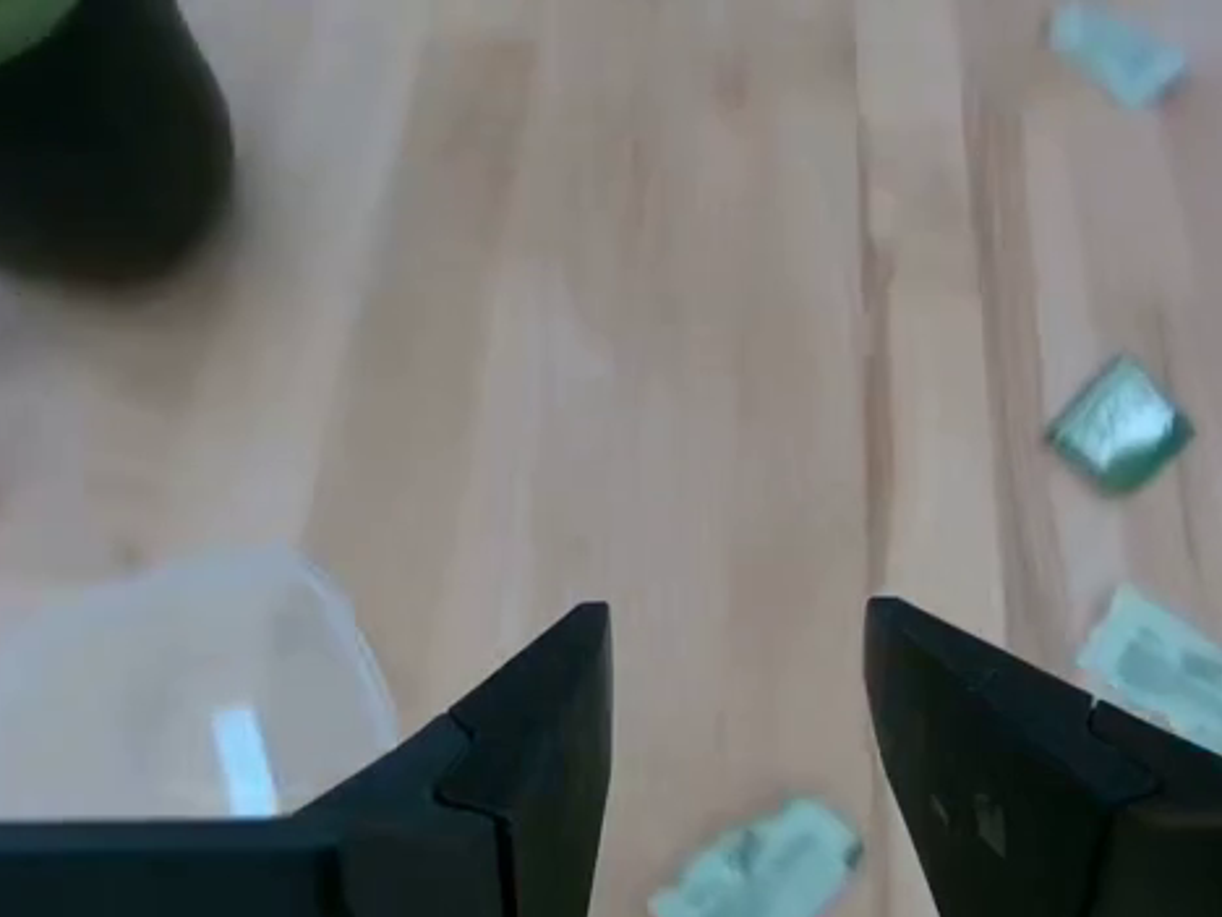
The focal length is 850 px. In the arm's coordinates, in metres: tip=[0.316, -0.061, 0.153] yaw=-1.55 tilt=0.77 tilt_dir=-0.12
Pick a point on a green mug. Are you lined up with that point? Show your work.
Green mug: pixel (24, 116)
Spot straight below the gripper: (623, 753)
Gap right in the image ≈ -0.165 m
Gap up in the image ≈ 0.147 m
Image right, in the arm's axes = (cos(yaw), sin(yaw)) = (cos(-1.55), sin(-1.55)) = (0.021, -1.000)
Image up, in the arm's axes = (-sin(yaw), cos(yaw)) = (1.000, 0.021)
Move = gap right · image right + gap up · image up = -0.165 · (0.021, -1.000) + 0.147 · (1.000, 0.021) = (0.144, 0.168) m
New position = tip + move = (0.316, -0.061) + (0.144, 0.168) = (0.460, 0.107) m
Distance to move = √(0.144² + 0.168²) = 0.221 m
Lined up (within 0.02 m)? 0.221 ≥ 0.02, so no
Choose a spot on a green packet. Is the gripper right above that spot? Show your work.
Green packet: pixel (1121, 429)
Spot straight below the gripper: (623, 753)
Gap right in the image ≈ 0.180 m
Gap up in the image ≈ 0.113 m
Image right, in the arm's axes = (cos(yaw), sin(yaw)) = (cos(-1.55), sin(-1.55)) = (0.021, -1.000)
Image up, in the arm's axes = (-sin(yaw), cos(yaw)) = (1.000, 0.021)
Move = gap right · image right + gap up · image up = 0.180 · (0.021, -1.000) + 0.113 · (1.000, 0.021) = (0.117, -0.178) m
New position = tip + move = (0.316, -0.061) + (0.117, -0.178) = (0.433, -0.239) m
Distance to move = √(0.117² + (-0.178)²) = 0.213 m
Lined up (within 0.02 m)? 0.213 ≥ 0.02, so no
